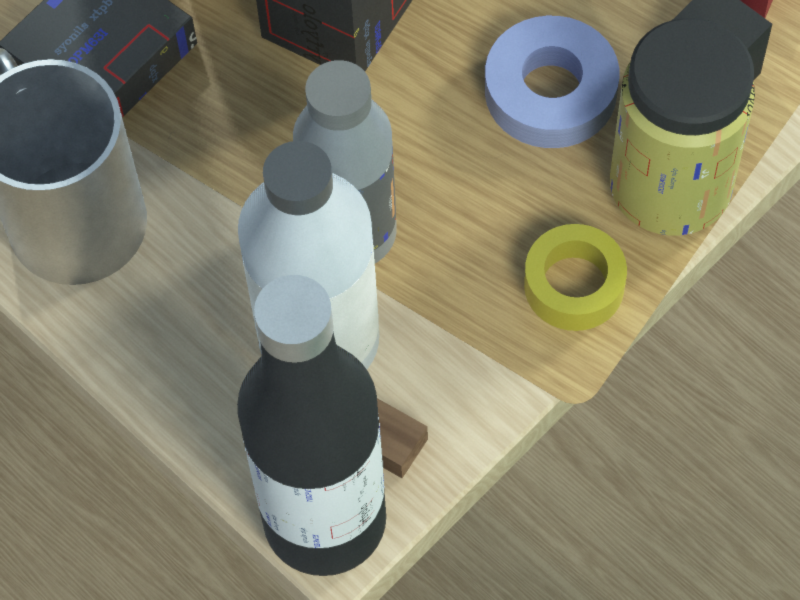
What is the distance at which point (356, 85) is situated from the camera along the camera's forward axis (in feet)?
3.262

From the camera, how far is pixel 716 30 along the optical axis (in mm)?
1030

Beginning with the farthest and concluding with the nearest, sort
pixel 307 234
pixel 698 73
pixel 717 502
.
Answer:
pixel 717 502 > pixel 698 73 > pixel 307 234

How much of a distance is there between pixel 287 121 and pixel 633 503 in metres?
0.969

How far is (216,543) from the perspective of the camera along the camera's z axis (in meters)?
2.022

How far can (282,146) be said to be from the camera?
3.099ft

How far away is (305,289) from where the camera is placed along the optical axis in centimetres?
84.5

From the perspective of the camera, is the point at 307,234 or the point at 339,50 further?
the point at 339,50

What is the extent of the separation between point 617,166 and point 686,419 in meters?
1.010

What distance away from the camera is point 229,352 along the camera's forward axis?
42.88 inches

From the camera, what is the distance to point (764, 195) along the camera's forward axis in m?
1.123

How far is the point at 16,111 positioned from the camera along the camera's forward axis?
1.073m

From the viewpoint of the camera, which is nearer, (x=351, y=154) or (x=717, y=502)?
(x=351, y=154)

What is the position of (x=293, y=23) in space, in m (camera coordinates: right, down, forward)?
(-0.056, -0.145, 1.138)

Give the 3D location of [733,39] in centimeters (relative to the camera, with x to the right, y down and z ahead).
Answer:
(15.8, -12.4, 102.8)

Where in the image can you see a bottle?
(311, 434)

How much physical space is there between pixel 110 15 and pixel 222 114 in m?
0.079

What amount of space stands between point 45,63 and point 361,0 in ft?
0.541
